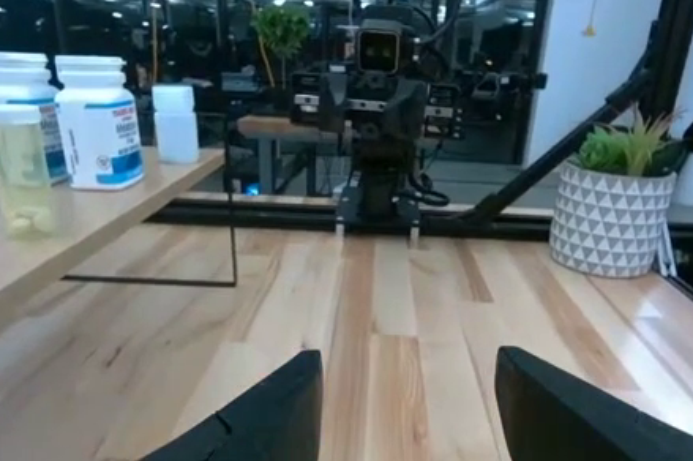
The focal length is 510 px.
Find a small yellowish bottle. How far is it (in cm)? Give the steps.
Position in the image: (7, 122)
Edge pixels: (4, 105), (28, 237)
Apparent span = sqrt((28 - 4)^2 + (237 - 105)^2) = 134 px
Actual span: about 6.1 cm
Depth = focal length * actual span / apparent span = 510 * 6.1 / 134 = 23.2 cm
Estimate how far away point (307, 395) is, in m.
0.086
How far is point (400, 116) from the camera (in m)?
0.516
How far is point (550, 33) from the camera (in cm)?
385.1
